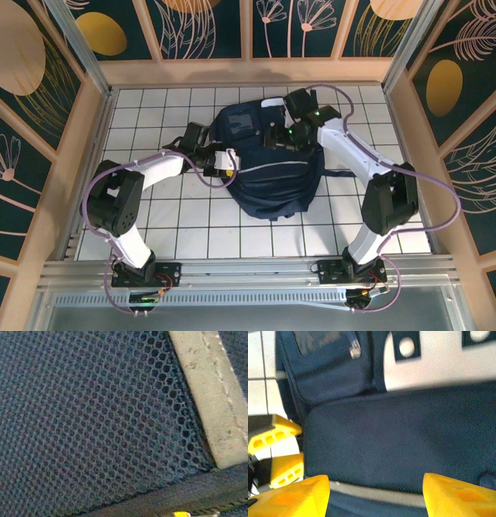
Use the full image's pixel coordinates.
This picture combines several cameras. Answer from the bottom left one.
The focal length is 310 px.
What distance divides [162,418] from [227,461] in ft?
0.056

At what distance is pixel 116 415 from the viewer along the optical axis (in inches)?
3.09

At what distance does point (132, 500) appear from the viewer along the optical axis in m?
0.075

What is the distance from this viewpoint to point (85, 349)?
83 millimetres

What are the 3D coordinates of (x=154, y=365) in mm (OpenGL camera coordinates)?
(7, 14, -78)

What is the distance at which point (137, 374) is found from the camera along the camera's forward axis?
7.9 centimetres

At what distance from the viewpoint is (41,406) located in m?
0.084

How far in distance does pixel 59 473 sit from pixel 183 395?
0.036 meters

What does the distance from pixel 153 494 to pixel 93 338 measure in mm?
43

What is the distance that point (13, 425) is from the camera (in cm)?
8.5

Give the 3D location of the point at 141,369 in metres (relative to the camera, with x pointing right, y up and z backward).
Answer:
(0.004, 0.013, -0.079)

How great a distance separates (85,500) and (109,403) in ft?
0.083

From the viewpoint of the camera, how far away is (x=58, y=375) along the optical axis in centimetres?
8.4

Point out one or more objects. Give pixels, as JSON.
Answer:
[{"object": "mesh pocket", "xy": [62, 403]}]

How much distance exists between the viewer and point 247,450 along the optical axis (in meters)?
0.071
